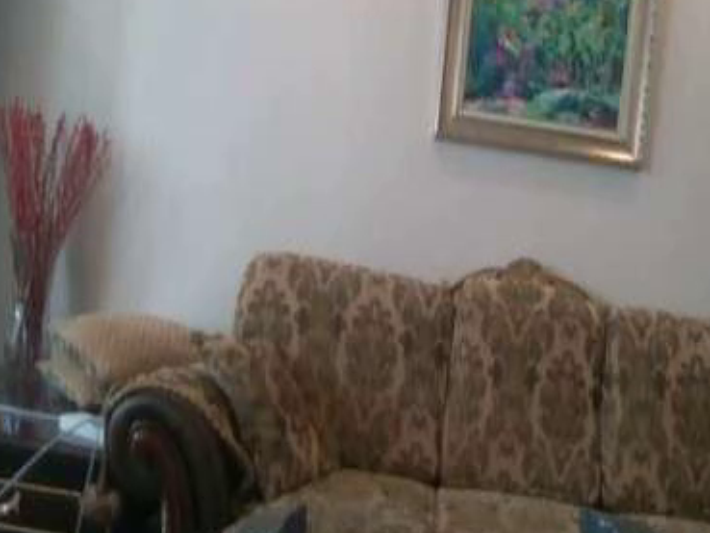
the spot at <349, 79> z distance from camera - 2.4 metres
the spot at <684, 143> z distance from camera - 2.3 metres
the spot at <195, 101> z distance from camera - 2.5 metres
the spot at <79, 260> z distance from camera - 2.5 metres
